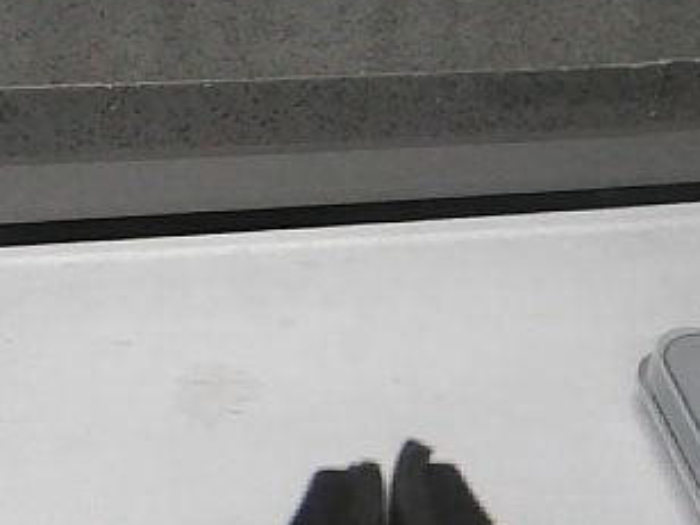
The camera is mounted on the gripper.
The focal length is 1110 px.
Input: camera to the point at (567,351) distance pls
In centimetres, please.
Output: About 55.1 cm.
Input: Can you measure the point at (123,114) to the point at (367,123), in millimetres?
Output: They're about 126 mm apart.
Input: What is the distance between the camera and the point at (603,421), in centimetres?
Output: Its depth is about 51.1 cm.
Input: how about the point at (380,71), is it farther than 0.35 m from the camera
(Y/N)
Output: Y
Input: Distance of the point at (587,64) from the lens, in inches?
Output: I'd estimate 23.4 in.
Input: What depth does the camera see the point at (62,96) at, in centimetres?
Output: The camera is 56.2 cm from the point at (62,96).
